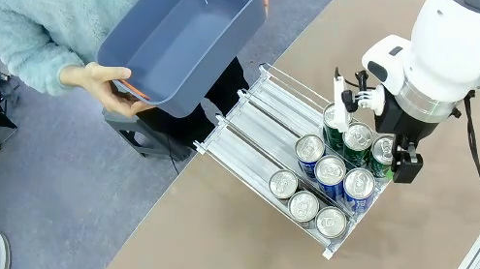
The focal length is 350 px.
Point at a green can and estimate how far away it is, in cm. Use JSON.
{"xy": [360, 135], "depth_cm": 56.5}
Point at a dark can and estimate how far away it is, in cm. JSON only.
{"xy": [360, 184], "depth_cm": 54.3}
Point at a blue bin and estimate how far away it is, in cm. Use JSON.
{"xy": [196, 17], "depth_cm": 64.2}
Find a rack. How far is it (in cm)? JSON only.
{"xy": [252, 142], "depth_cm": 75.9}
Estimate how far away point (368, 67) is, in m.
0.400
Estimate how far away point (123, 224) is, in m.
1.778
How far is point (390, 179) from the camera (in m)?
0.661
